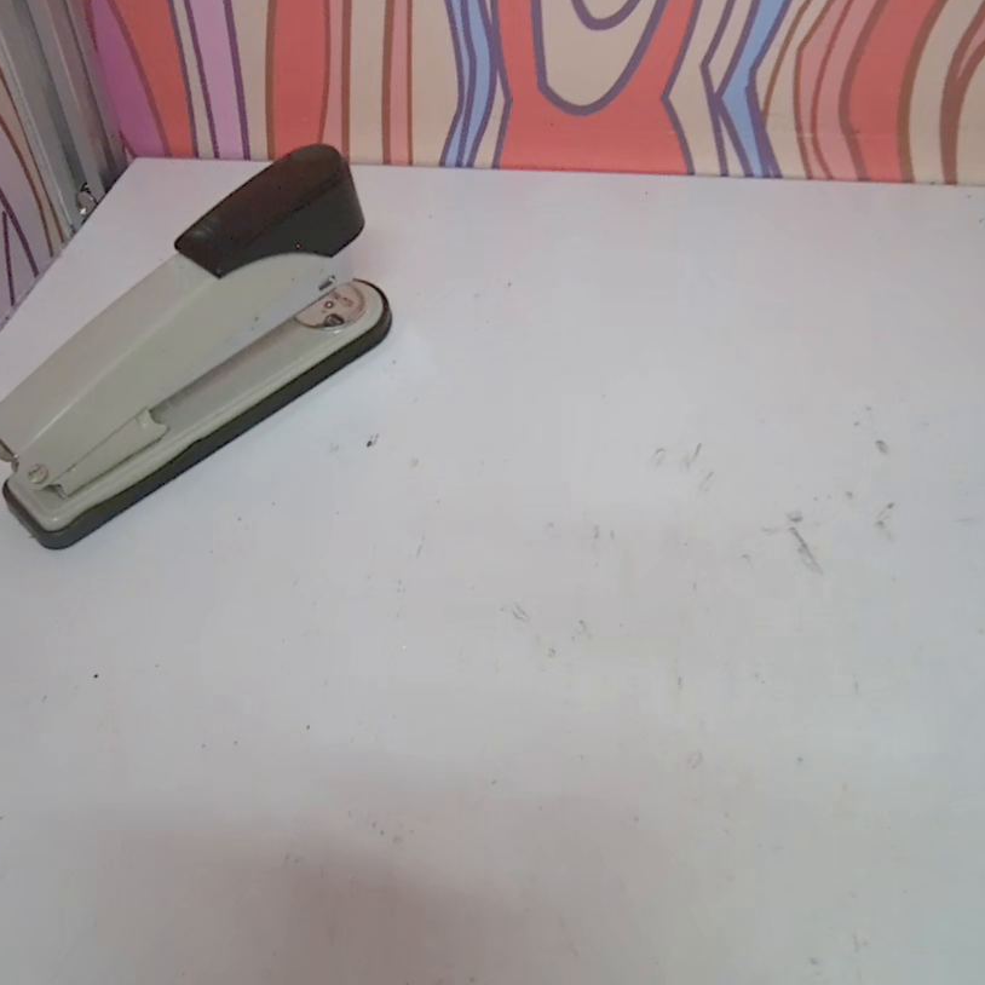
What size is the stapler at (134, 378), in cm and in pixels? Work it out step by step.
Real span ≈ 14.1 cm
Edge pixels: (8, 462), (361, 229)
Span in the image = √((361 − 8)² + (462 − 229)²) = 423 px
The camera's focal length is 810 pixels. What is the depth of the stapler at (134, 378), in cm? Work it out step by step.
Depth = focal length × real span ÷ span in the image = 810 × 14.1 ÷ 423 = 27.0 cm
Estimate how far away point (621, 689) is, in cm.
21.6
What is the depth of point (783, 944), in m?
0.175
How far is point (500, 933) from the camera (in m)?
0.182
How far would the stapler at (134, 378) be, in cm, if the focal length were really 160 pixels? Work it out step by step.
Depth = focal length × real span ÷ span in the image = 160 × 14.1 ÷ 423 = 5.3 cm
